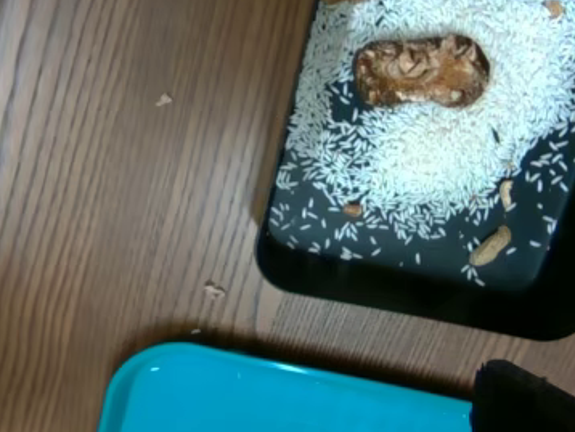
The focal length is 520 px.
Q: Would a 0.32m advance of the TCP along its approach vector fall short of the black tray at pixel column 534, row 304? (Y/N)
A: N.
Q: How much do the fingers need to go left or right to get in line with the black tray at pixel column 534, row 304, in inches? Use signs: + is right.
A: +7.2
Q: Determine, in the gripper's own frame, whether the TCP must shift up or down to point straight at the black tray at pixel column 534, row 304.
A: down
